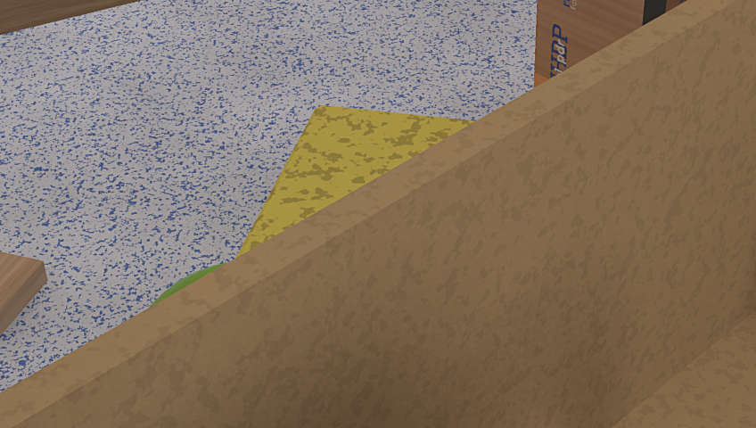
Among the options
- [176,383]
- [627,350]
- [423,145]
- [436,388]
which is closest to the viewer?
[176,383]

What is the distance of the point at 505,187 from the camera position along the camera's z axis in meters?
0.287

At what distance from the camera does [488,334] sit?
30.8 centimetres

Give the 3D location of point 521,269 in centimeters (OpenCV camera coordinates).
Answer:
(3.2, 1.2, 30.6)

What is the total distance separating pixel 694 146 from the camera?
34.0 cm

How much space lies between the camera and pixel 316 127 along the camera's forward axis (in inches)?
17.30

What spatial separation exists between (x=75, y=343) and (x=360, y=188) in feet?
0.583

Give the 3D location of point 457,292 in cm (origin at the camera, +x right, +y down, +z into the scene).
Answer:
(1.7, 1.7, 29.2)

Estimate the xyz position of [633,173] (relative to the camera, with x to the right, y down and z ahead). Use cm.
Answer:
(6.0, -1.0, 32.4)

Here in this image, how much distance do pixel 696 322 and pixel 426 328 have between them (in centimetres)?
12.5

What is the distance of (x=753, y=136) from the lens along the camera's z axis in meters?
0.361

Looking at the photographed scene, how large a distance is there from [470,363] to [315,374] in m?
0.052

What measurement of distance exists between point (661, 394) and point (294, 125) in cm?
18.7

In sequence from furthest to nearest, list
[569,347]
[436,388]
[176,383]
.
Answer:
[569,347] → [436,388] → [176,383]

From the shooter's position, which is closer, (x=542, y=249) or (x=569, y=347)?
(x=542, y=249)

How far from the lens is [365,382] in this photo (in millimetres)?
281

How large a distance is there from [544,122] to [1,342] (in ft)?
0.674

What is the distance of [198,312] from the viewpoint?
23.8 cm

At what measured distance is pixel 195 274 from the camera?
0.340 meters

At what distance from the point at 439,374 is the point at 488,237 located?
0.109ft

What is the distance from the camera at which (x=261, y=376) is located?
0.841ft
